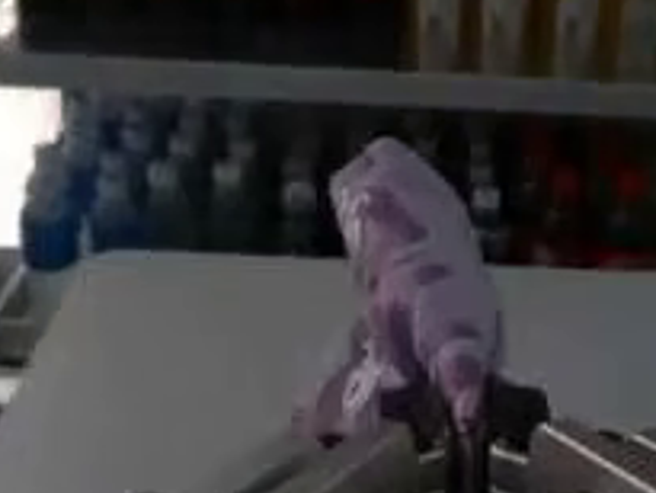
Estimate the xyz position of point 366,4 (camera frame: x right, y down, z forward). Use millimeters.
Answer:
(42, -257, 1105)

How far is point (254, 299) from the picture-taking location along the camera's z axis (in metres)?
0.60

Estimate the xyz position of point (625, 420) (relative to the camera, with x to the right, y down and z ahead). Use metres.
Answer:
(0.145, 0.084, 0.514)

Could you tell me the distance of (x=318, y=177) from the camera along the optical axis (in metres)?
1.26

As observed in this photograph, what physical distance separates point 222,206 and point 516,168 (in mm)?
346

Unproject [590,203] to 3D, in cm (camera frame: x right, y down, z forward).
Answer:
(30.4, -5.1, 120.4)

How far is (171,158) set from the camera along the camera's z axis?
4.120ft

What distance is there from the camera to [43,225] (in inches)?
48.71

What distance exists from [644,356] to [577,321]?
4.4 cm

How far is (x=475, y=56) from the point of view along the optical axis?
1.12 metres

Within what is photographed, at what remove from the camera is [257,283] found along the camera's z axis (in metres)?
0.62

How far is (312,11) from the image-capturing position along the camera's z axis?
3.653 ft

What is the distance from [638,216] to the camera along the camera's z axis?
1177mm

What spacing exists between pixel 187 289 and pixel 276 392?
0.341ft

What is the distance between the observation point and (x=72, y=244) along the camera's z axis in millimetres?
1256
